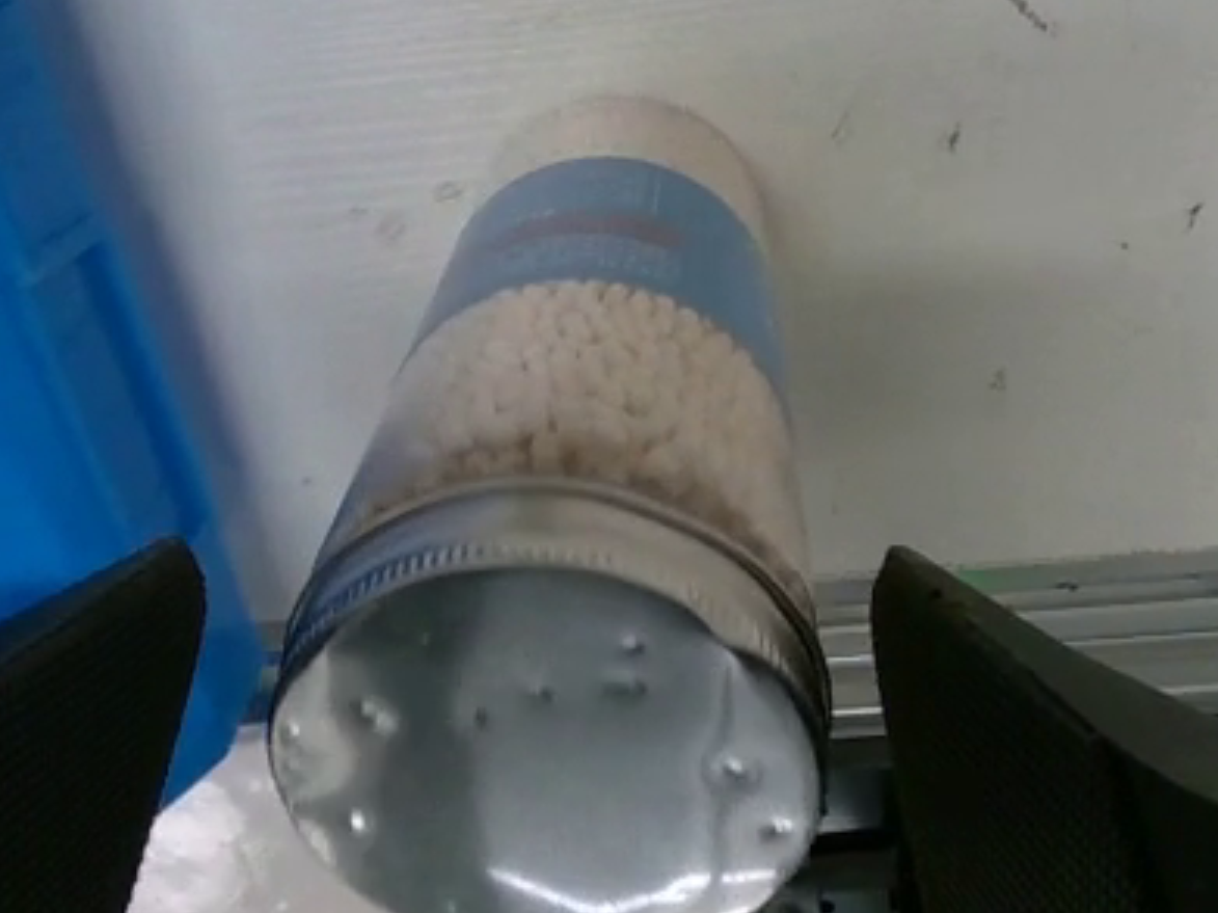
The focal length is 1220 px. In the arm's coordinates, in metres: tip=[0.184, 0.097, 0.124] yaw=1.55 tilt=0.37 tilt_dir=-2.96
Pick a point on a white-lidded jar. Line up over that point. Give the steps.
White-lidded jar: pixel (556, 699)
Where the gripper would land: (534, 575)
Gap right in the picture: about 0.006 m
Gap up in the picture: about 0.010 m (measured in the arm's xy plane; from this camera angle, the point appears below the landing spot)
Picture right, in the arm's axes = (cos(yaw), sin(yaw)) = (cos(1.55), sin(1.55)) = (0.021, 1.000)
Picture up, in the arm's axes = (-sin(yaw), cos(yaw)) = (-1.000, 0.021)
Move = gap right * picture right + gap up * picture up = 0.006 * (0.021, 1.000) + 0.010 * (-1.000, 0.021) = (-0.010, 0.006) m
Goal = tip + move = (0.184, 0.097) + (-0.010, 0.006) = (0.174, 0.103) m
Distance to move = sqrt((-0.010)^2 + 0.006^2) = 0.012 m
Lined up before the move (within 0.02 m)? 0.012 < 0.02, so yes
